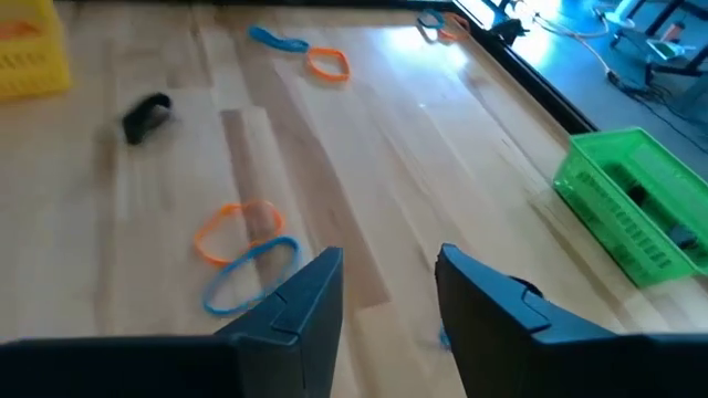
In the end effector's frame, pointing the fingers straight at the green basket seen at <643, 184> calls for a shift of 29cm to the right and 6cm down.
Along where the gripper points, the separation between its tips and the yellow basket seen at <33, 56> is 21cm.
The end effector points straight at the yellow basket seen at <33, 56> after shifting 28cm to the left and 6cm up.
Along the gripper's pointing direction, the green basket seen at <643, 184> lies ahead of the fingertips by 27cm.
